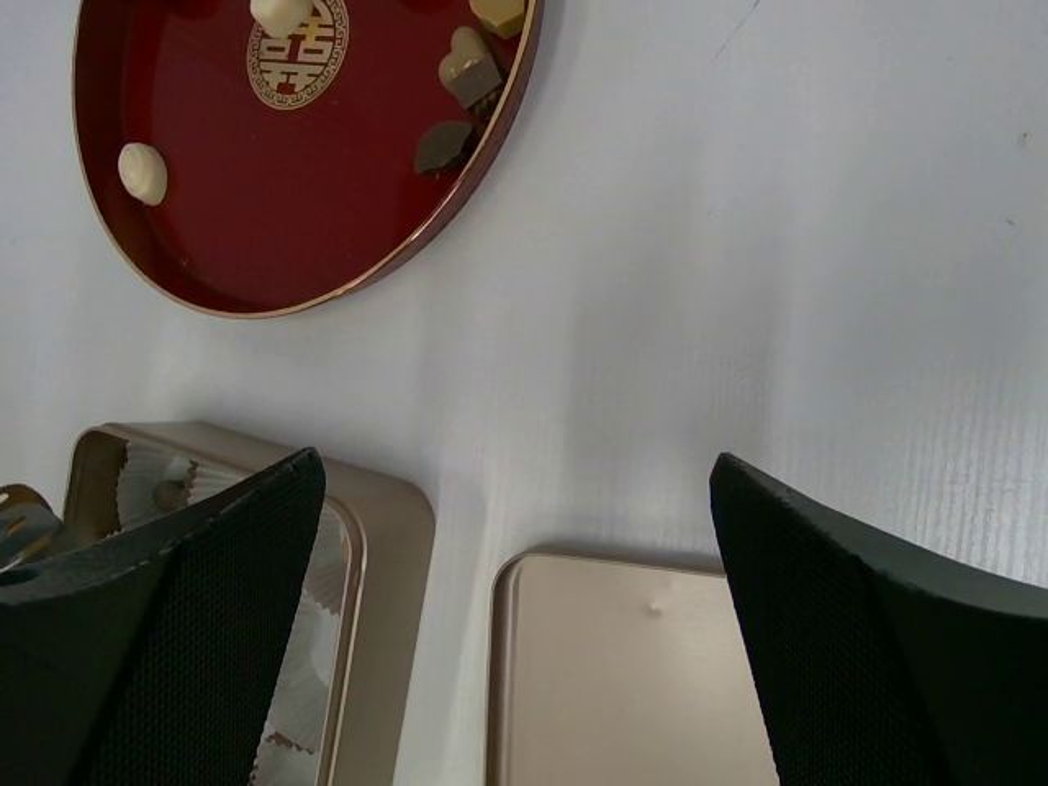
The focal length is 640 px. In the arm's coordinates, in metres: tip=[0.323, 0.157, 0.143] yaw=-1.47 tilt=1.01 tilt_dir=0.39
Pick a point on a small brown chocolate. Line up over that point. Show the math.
Small brown chocolate: at (449, 143)
Spot straight below the gripper: (646, 455)
Gap right in the picture ≈ -0.083 m
Gap up in the picture ≈ 0.139 m
Picture right, in the arm's axes = (cos(yaw), sin(yaw)) = (cos(-1.47), sin(-1.47)) = (0.101, -0.995)
Picture up, in the arm's axes = (-sin(yaw), cos(yaw)) = (0.995, 0.101)
Move = gap right * picture right + gap up * picture up = -0.083 * (0.101, -0.995) + 0.139 * (0.995, 0.101) = (0.130, 0.097) m
Goal = tip + move = (0.323, 0.157) + (0.130, 0.097) = (0.453, 0.254) m
Distance to move = sqrt(0.130^2 + 0.097^2) = 0.162 m
Already lined up (within 0.02 m)? 0.162 >= 0.02, so no
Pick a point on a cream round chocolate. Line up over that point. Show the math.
Cream round chocolate: at (140, 164)
Spot straight below the gripper: (646, 455)
Gap right in the picture ≈ -0.291 m
Gap up in the picture ≈ 0.165 m
Picture right, in the arm's axes = (cos(yaw), sin(yaw)) = (cos(-1.47), sin(-1.47)) = (0.101, -0.995)
Picture up, in the arm's axes = (-sin(yaw), cos(yaw)) = (0.995, 0.101)
Move = gap right * picture right + gap up * picture up = -0.291 * (0.101, -0.995) + 0.165 * (0.995, 0.101) = (0.135, 0.306) m
Goal = tip + move = (0.323, 0.157) + (0.135, 0.306) = (0.458, 0.463) m
Distance to move = sqrt(0.135^2 + 0.306^2) = 0.334 m
Already lined up (within 0.02 m)? 0.334 >= 0.02, so no
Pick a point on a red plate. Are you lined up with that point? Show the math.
Red plate: at (297, 200)
Spot straight below the gripper: (646, 455)
Gap right in the picture ≈ -0.182 m
Gap up in the picture ≈ 0.131 m
Picture right, in the arm's axes = (cos(yaw), sin(yaw)) = (cos(-1.47), sin(-1.47)) = (0.101, -0.995)
Picture up, in the arm's axes = (-sin(yaw), cos(yaw)) = (0.995, 0.101)
Move = gap right * picture right + gap up * picture up = -0.182 * (0.101, -0.995) + 0.131 * (0.995, 0.101) = (0.112, 0.194) m
Goal = tip + move = (0.323, 0.157) + (0.112, 0.194) = (0.435, 0.351) m
Distance to move = sqrt(0.112^2 + 0.194^2) = 0.224 m
Lined up (within 0.02 m)? 0.224 >= 0.02, so no
